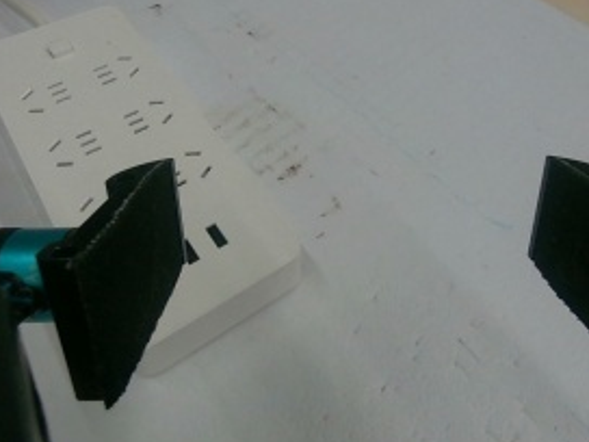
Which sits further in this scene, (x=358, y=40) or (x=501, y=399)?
(x=358, y=40)

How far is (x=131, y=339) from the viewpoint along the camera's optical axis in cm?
8.7

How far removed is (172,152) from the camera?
23.3 centimetres

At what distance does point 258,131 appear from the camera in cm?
28.0

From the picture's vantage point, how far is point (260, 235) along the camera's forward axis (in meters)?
0.208

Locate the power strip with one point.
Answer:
(131, 157)

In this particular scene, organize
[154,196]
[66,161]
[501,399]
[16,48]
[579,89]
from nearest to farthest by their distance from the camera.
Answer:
[154,196], [501,399], [66,161], [16,48], [579,89]

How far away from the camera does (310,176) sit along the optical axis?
0.862ft

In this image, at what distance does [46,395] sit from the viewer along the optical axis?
20.2 centimetres

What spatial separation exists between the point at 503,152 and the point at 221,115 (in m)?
0.170

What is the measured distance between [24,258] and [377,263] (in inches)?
6.90

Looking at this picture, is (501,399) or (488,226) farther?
(488,226)

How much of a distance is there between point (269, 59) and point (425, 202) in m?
0.146

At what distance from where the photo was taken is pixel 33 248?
8.4 centimetres

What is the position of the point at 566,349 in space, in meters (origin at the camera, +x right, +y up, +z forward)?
(0.125, -0.059, 0.210)

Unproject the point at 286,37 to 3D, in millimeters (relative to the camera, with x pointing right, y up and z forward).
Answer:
(-5, 128, 327)

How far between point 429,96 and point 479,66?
0.050 metres

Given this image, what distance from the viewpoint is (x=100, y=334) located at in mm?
78
